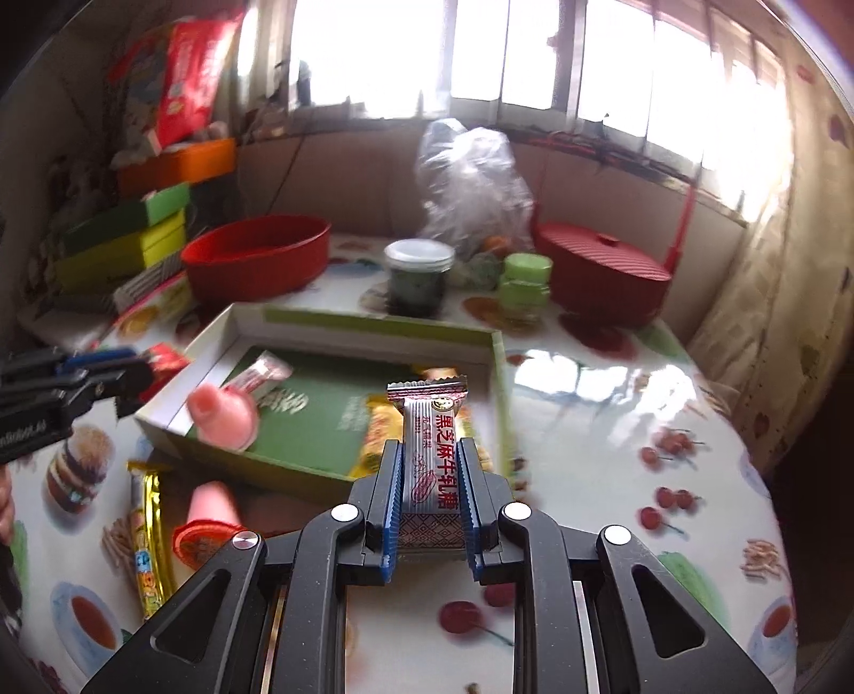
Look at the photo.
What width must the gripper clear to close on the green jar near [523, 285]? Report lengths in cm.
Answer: about 5.6 cm
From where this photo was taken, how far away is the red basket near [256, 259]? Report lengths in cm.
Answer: about 31.8 cm
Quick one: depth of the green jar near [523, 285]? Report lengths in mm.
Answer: about 331 mm
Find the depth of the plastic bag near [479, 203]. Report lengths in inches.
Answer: about 14.6 in
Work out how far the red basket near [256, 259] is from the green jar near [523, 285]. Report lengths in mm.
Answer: about 293 mm
